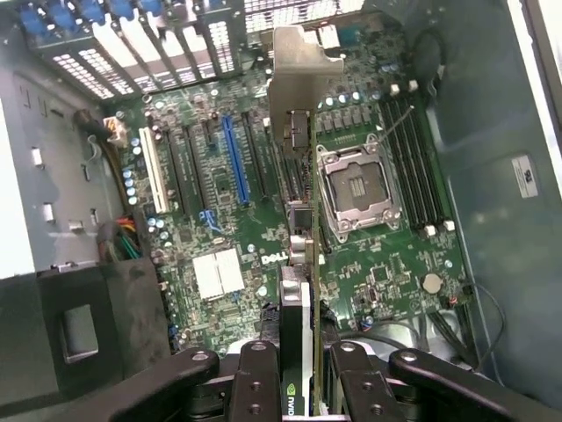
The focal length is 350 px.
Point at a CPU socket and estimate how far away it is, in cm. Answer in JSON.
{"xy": [360, 197], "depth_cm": 35.5}
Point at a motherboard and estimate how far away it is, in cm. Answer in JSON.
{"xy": [212, 184], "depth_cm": 35.4}
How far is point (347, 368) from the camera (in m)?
0.093
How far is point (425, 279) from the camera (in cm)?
35.1
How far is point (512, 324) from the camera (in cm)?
30.5
